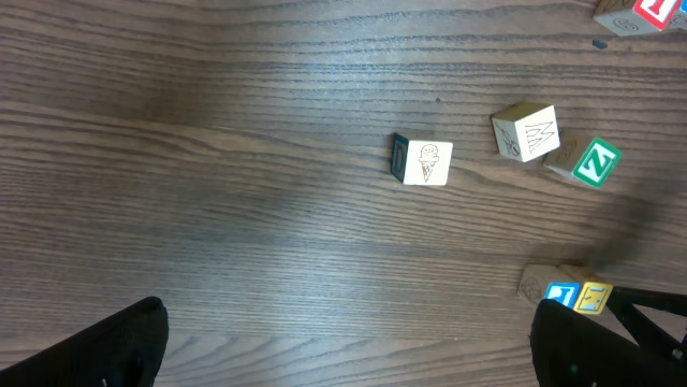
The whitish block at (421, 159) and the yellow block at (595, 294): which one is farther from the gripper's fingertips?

The yellow block

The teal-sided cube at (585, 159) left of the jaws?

No

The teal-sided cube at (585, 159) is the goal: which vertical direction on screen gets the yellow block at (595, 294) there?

Up

